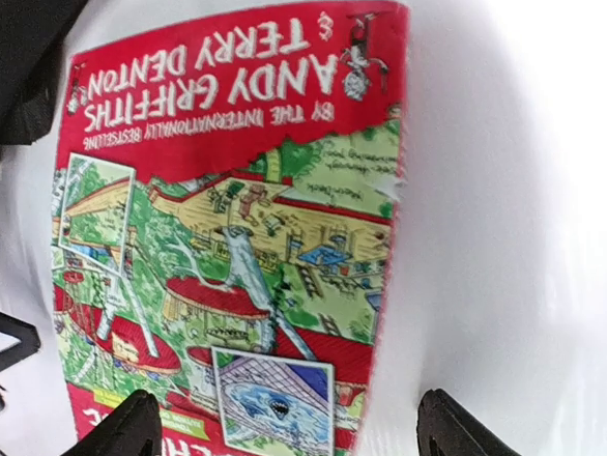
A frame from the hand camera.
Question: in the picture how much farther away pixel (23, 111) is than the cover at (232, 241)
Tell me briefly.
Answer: From the camera, pixel (23, 111) is more distant than the cover at (232, 241) by 5.1 centimetres.

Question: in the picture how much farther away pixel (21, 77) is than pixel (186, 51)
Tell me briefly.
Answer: From the camera, pixel (21, 77) is more distant than pixel (186, 51) by 3.4 centimetres.

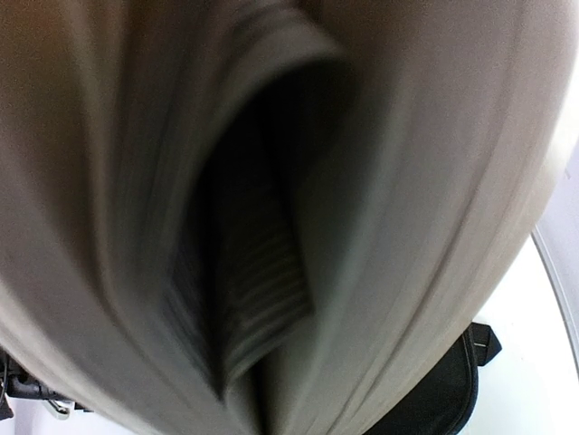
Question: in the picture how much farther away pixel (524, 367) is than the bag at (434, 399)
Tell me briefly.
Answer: From the camera, pixel (524, 367) is more distant than the bag at (434, 399) by 5.2 centimetres.

